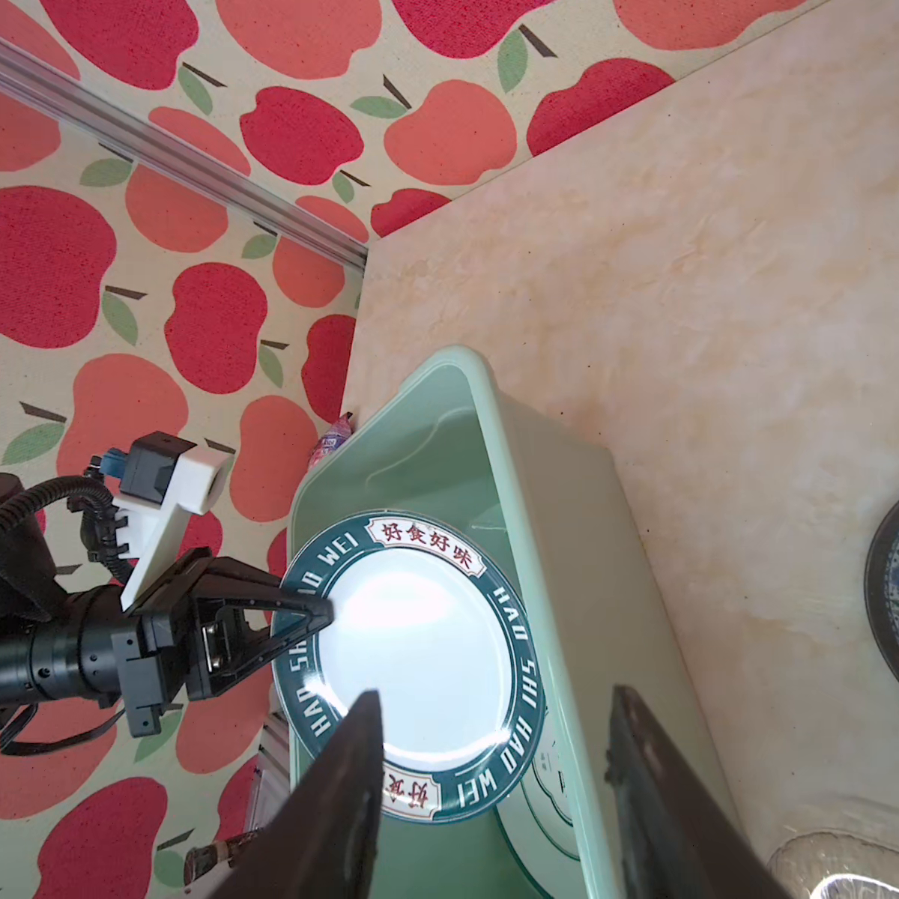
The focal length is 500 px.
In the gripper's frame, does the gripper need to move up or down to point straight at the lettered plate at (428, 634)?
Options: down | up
down
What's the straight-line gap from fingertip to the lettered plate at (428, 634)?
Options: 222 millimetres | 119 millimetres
222 millimetres
